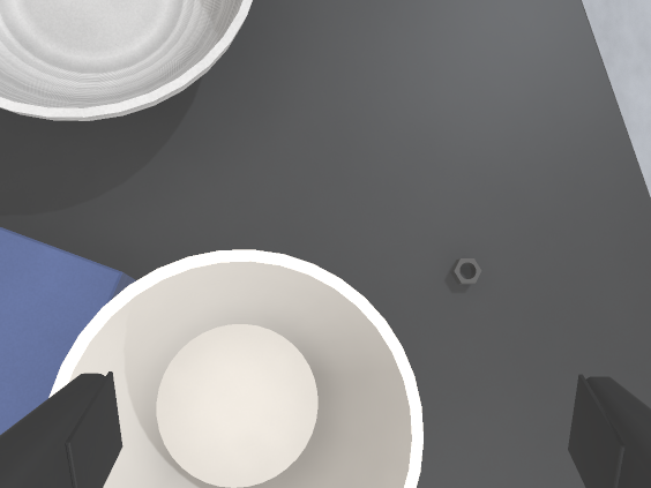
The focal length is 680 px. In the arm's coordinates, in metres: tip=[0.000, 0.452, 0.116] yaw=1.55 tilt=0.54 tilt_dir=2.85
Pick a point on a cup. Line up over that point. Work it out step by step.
Cup: pixel (253, 391)
Going straight down, the gripper lands at: (285, 372)
Gap right in the image ~ -0.012 m
Gap up in the image ~ -0.007 m
Image right, in the arm's axes = (cos(yaw), sin(yaw)) = (cos(1.55), sin(1.55)) = (0.021, 1.000)
Image up, in the arm's axes = (-sin(yaw), cos(yaw)) = (-1.000, 0.021)
Move = gap right * image right + gap up * image up = -0.012 * (0.021, 1.000) + (-0.007) * (-1.000, 0.021) = (0.007, -0.012) m
Goal = tip + move = (0.000, 0.452) + (0.007, -0.012) = (0.007, 0.440) m
Length of the move = sqrt(0.007**2 + (-0.012)**2) = 0.014 m
Lined up already (within 0.02 m)? 0.014 < 0.02, so yes
